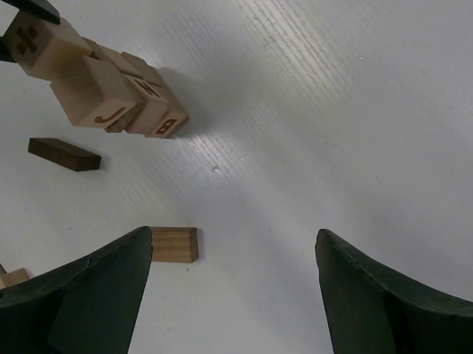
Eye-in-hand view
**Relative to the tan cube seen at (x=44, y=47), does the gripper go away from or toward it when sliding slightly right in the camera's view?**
away from

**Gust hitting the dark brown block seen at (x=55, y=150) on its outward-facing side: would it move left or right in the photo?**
right

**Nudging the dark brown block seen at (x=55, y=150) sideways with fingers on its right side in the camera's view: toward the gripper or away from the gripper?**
away from the gripper

